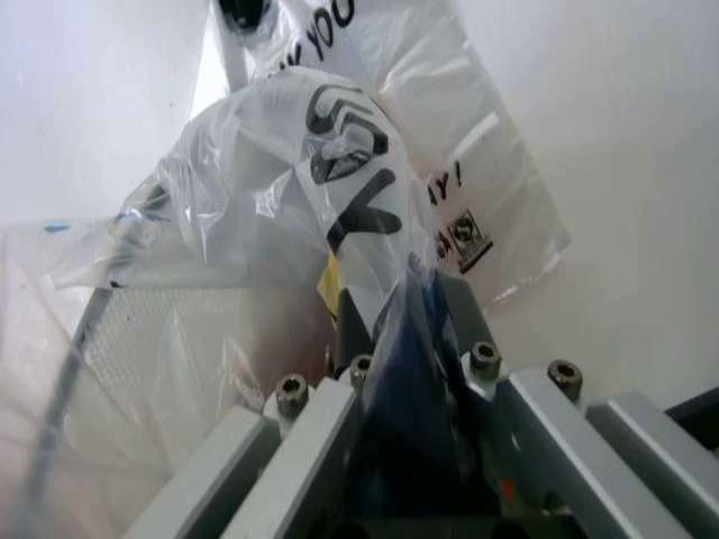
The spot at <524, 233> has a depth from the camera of 14 inches.
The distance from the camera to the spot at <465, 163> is 13 inches.
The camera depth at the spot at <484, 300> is 15 inches.
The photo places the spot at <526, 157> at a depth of 13 inches.
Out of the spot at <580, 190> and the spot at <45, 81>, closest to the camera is the spot at <580, 190>.
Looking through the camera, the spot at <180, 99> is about 15 inches away.
